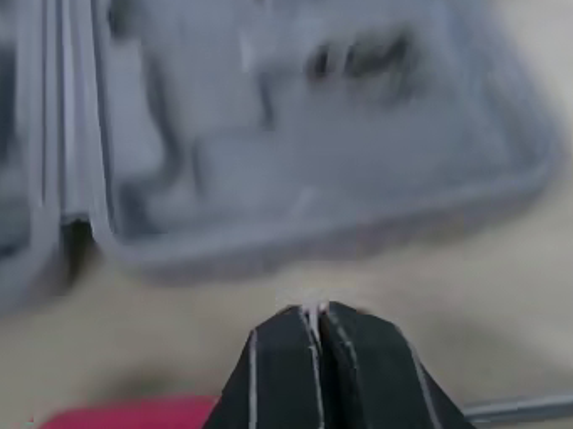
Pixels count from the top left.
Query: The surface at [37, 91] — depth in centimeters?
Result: about 20.2 centimeters
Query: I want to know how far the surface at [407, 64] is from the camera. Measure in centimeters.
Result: about 21.2 centimeters
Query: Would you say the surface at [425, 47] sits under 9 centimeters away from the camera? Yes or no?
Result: no
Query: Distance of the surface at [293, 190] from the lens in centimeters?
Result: about 17.5 centimeters
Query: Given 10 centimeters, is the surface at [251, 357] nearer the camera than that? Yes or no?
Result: yes
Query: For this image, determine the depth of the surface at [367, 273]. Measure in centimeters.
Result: about 17.2 centimeters
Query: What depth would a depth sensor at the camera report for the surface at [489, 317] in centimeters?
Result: about 16.2 centimeters
